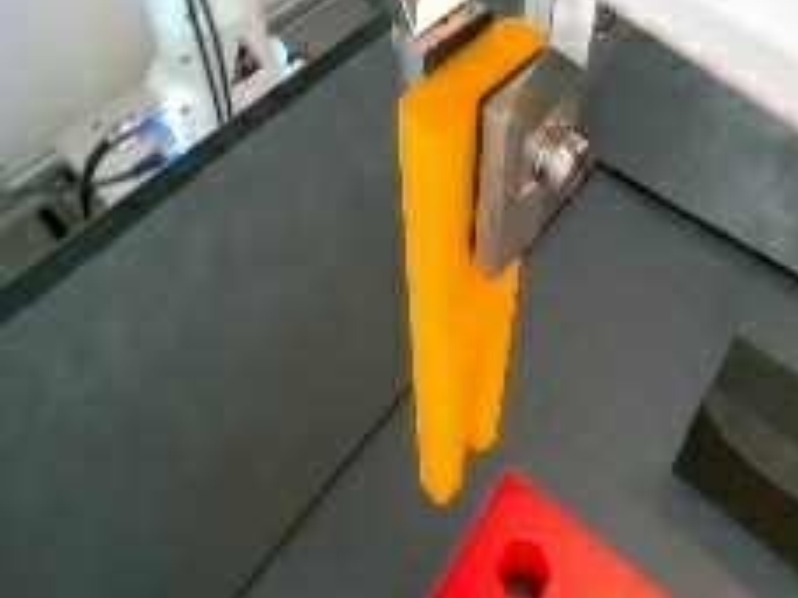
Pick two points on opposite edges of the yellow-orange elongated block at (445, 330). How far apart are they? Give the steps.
Real size ≈ 14.5 cm
Endpoints: (430, 490), (473, 44)
Apparent size = √((473 - 430)² + (490 - 44)²) = 448 px
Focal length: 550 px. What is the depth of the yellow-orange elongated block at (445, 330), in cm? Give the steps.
Depth = focal length · real size / apparent size = 550 · 14.5 / 448 = 17.8 cm
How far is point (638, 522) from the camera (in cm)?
43.1
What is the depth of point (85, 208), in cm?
64.5
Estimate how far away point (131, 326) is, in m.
0.378
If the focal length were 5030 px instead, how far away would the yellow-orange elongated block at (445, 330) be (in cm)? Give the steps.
Depth = focal length · real size / apparent size = 5030 · 14.5 / 448 = 162.8 cm
